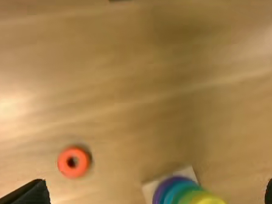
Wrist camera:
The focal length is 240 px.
3D distance between the surface at (63, 16) and the surface at (51, 13) (m): 0.019
the surface at (32, 73) observed depth (m): 0.381
line length the surface at (58, 153) to the surface at (67, 192) (m): 0.057
